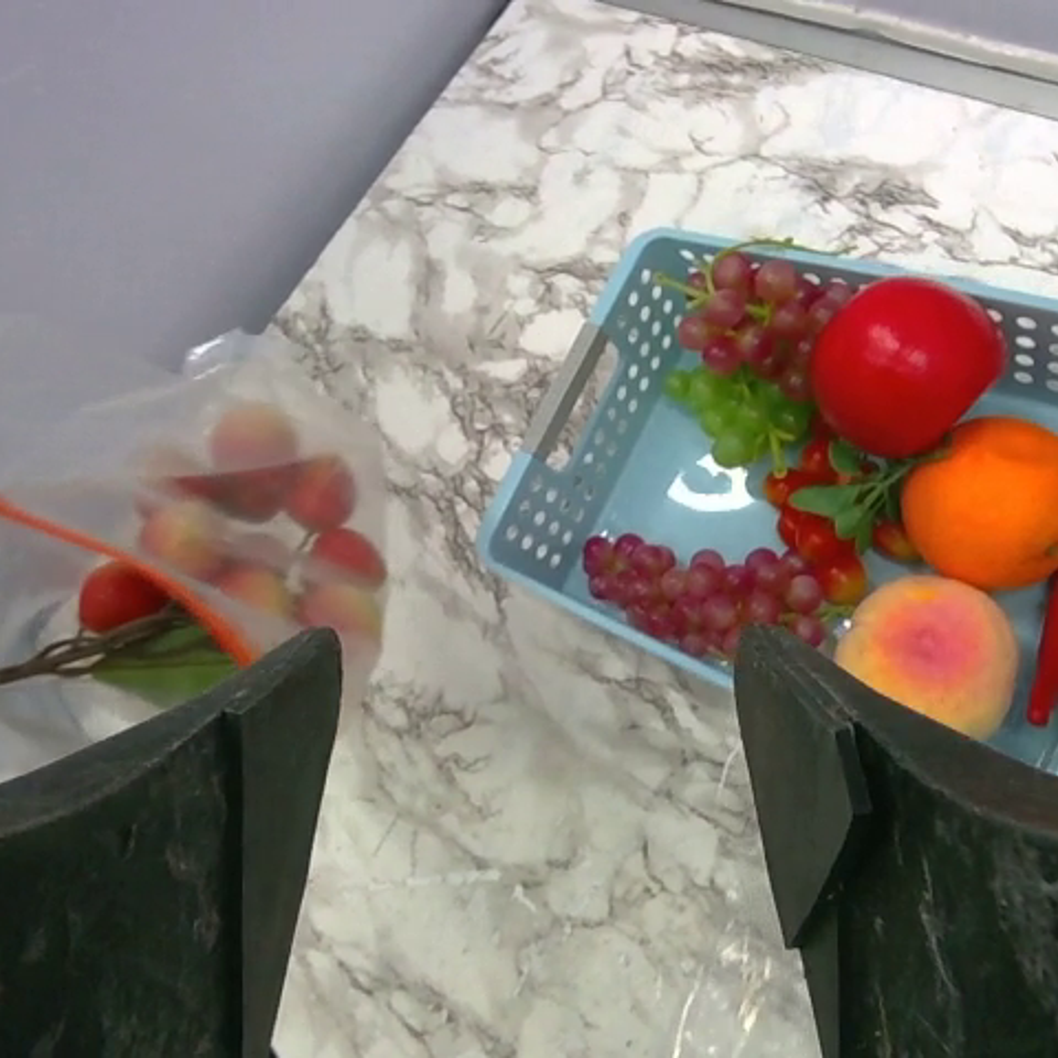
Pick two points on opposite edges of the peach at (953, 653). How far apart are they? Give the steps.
Actual size ~ 6.8 cm
Edge pixels: (859, 606), (1012, 683)
Size in pixels = sqrt((1012 - 859)**2 + (683 - 606)**2) = 171 px
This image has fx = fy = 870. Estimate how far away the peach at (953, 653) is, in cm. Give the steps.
Distance = focal length * actual size / size in pixels = 870 * 6.8 / 171 = 34.6 cm
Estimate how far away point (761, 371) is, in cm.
43.4
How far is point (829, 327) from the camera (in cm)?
38.7
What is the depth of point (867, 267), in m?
0.413
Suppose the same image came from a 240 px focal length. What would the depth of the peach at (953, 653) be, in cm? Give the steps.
Distance = focal length * actual size / size in pixels = 240 * 6.8 / 171 = 9.5 cm
